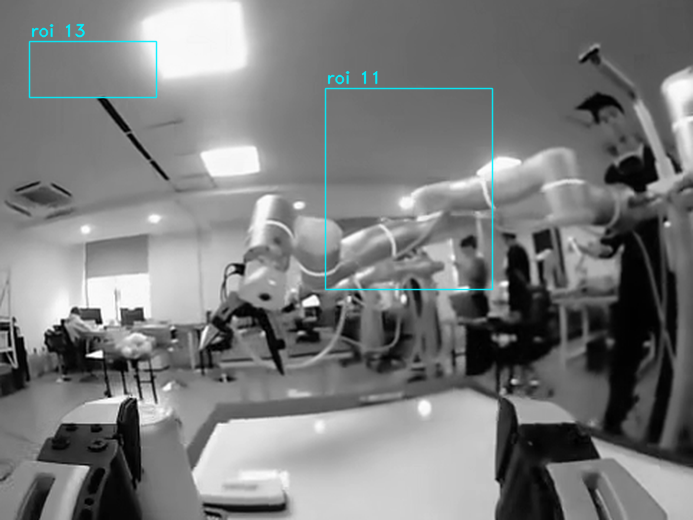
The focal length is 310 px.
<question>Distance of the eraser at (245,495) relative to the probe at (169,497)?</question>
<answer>0.21 meters</answer>
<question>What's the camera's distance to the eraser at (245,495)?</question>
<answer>0.27 meters</answer>
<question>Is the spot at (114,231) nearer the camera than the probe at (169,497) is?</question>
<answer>no</answer>
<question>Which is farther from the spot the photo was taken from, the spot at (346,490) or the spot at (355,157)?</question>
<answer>the spot at (355,157)</answer>
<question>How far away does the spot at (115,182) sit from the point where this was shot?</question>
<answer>2.84 meters</answer>
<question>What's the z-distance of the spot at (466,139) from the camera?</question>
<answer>3.18 meters</answer>
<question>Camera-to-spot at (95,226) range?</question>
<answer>3.63 meters</answer>
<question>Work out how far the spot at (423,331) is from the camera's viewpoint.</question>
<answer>2.29 meters</answer>
